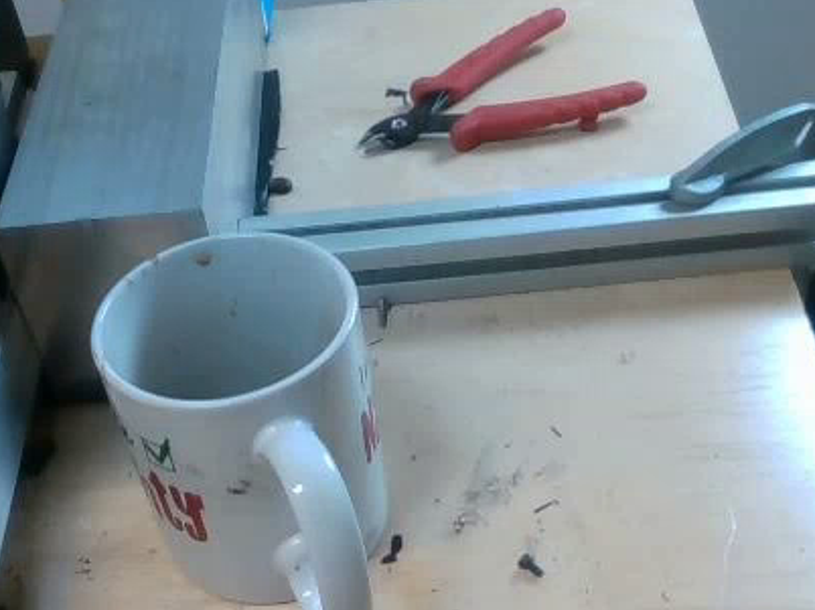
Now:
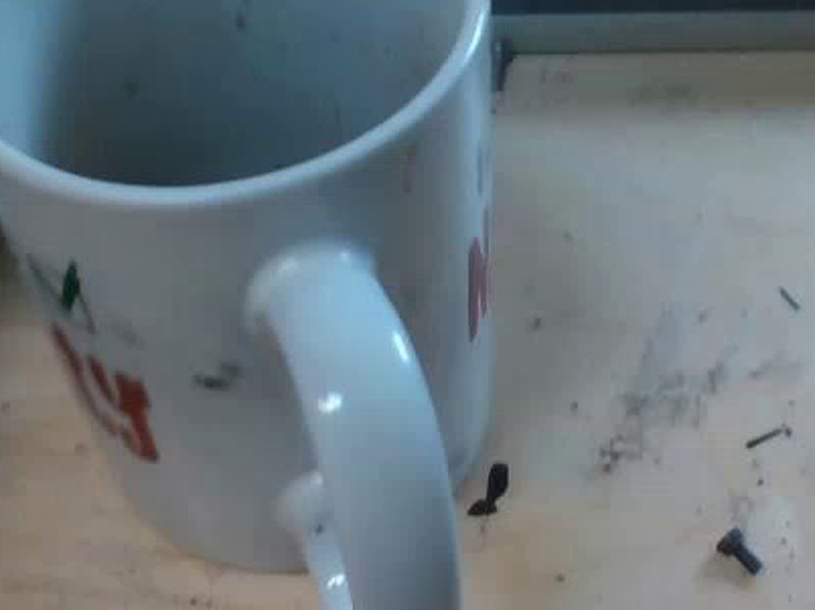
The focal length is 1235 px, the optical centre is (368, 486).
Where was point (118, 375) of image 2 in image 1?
[187, 494]
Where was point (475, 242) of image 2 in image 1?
[364, 413]
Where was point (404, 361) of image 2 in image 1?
[332, 469]
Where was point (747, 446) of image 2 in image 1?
[534, 512]
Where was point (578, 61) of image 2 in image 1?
[429, 305]
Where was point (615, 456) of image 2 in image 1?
[462, 524]
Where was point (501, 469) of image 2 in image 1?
[398, 537]
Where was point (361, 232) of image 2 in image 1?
[305, 408]
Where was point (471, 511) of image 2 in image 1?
[383, 561]
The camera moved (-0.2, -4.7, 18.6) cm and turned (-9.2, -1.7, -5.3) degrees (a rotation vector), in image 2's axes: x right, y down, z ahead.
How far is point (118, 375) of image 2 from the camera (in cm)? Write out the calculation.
In image 1: (187, 494)
Lens distortion: small
Without the rotation = (187, 494) rotated by (9.2, 1.7, 5.3) degrees = (231, 279)
Shift in x = 231 − 118 = 113 px
Pixels from centre = 231 − 368 = -137 px
Depth = (focal length × move right − pixels from centre × move ahead) ÷ shift = (1235 × (-0.2) − (-137) × 18.6) ÷ 113 = (-247 − (-2548.2)) ÷ 113 = 2301.2 ÷ 113 = 20.4 cm
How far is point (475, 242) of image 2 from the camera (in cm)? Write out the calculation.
In image 1: (364, 413)
Lens distortion: small
Without the rotation = (364, 413) rotated by (9.2, 1.7, 5.3) degrees = (417, 212)
Shift in x = 417 − 475 = -58 px
Pixels from centre = 417 − 368 = 49 px
Depth = (focal length × move right − pixels from centre × move ahead) ÷ shift = (1235 × (-0.2) − 49 × 18.6) ÷ (-58) = (-247 − 911.4) ÷ (-58) = -1158.4 ÷ (-58) = 20.0 cm
